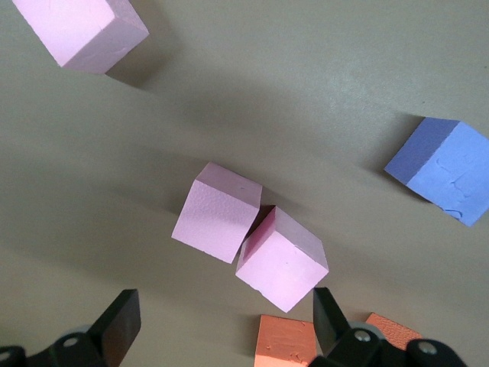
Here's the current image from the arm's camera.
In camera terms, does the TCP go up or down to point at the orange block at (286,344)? Down.
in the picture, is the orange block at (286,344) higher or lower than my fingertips Lower.
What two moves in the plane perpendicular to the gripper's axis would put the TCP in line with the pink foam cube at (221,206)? Left: 0.8 cm / up: 3.1 cm.
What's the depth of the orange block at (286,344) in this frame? 30.9 cm.
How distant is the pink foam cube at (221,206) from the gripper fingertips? 9.3 cm.
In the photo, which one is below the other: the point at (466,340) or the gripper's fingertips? The point at (466,340).
